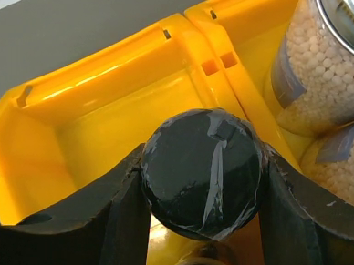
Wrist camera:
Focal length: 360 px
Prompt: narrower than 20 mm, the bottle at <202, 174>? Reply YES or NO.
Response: NO

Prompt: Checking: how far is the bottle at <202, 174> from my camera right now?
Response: about 110 mm

